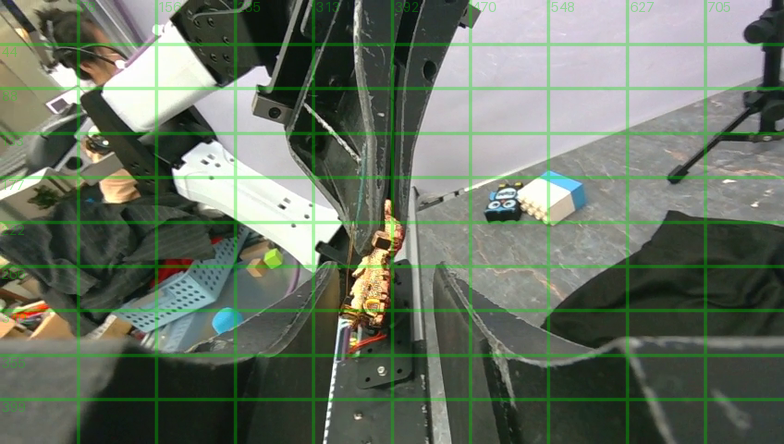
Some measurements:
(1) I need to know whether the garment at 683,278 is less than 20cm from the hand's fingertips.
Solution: No.
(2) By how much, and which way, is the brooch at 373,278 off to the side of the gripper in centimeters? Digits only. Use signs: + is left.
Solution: 0.4
